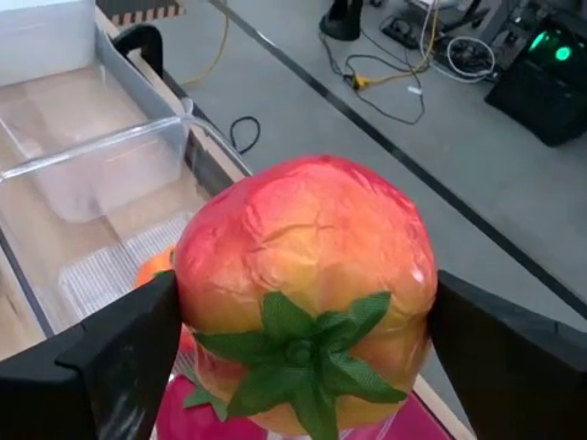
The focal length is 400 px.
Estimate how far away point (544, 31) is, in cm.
198.9
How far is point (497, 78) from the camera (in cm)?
238.1
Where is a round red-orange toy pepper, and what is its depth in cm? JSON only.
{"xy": [306, 242], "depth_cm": 8.6}
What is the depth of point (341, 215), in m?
0.090
